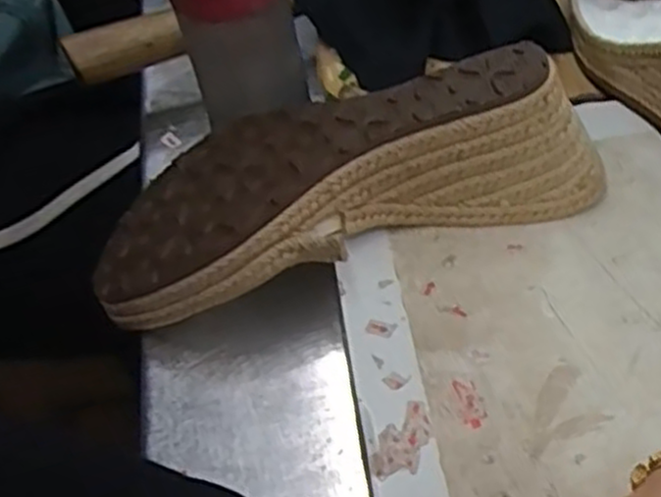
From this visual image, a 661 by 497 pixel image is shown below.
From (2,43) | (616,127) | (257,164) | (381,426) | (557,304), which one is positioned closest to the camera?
(381,426)

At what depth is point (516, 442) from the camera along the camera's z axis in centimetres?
27.5

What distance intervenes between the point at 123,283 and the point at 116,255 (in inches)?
0.96

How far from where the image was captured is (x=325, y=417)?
320 millimetres

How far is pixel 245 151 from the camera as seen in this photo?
14.13 inches

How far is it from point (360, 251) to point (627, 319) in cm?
12.2

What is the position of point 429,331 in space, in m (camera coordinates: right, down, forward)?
(0.041, 0.034, 0.316)

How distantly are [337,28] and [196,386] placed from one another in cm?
23.1

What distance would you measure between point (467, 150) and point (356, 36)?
0.501 ft

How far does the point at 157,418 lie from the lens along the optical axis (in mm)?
333

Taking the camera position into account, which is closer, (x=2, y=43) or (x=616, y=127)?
(x=616, y=127)

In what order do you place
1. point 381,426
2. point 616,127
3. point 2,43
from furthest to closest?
point 2,43, point 616,127, point 381,426

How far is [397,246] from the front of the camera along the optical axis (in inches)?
13.90

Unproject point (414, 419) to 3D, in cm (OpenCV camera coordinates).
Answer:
(3.2, 6.5, 28.7)

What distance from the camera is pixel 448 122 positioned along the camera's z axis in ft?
1.069

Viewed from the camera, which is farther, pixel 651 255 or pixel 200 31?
pixel 200 31

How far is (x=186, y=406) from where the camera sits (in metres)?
0.335

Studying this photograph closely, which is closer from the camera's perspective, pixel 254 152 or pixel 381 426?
pixel 381 426

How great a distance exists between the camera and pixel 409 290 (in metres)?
0.333

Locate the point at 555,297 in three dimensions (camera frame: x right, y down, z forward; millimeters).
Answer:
(97, 20, 321)

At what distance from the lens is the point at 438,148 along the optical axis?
1.095ft

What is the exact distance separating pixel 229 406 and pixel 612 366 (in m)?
0.161

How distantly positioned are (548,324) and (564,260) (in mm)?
37
